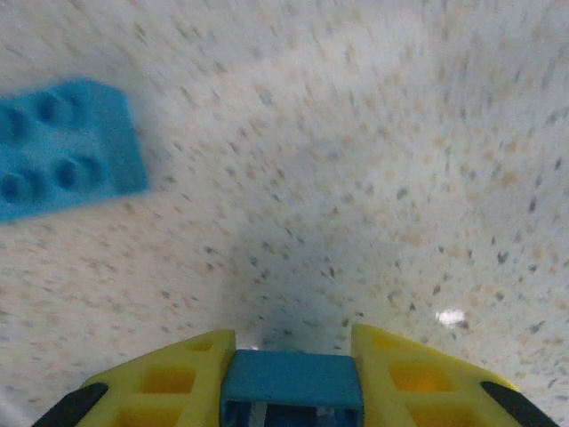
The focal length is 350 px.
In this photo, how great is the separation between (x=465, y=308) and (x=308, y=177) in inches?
2.40

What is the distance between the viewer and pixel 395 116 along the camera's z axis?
9.8cm

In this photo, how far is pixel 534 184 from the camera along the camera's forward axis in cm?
9.7

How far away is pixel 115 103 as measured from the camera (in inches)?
3.83

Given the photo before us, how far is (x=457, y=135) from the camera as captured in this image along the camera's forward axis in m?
0.10

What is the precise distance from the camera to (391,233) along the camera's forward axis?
10.2 centimetres

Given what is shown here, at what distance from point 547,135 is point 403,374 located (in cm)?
7.7

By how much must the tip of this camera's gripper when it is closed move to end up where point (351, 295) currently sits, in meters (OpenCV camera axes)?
(0.019, -0.011, 0.013)

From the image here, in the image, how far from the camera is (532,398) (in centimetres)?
10.5

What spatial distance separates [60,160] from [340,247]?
7.9 centimetres

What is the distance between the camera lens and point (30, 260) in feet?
0.38

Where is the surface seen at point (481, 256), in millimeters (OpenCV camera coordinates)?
(57, 12, 101)

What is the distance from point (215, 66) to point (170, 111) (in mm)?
19

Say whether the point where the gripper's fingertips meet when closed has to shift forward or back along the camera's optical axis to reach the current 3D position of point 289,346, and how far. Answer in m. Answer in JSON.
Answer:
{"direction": "forward", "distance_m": 0.017}

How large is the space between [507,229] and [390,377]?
61mm

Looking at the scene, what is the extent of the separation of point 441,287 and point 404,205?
0.090 feet

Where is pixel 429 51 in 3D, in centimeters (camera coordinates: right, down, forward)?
(3.9, -4.5, 9.4)

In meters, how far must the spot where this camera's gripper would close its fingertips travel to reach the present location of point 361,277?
0.03

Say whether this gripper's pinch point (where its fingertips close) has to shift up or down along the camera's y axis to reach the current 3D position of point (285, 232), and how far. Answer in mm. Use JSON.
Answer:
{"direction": "up", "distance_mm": 30}

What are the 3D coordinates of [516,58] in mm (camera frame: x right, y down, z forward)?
(62, -43, 92)

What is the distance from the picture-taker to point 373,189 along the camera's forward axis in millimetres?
101

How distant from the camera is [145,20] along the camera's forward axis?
10.0 centimetres
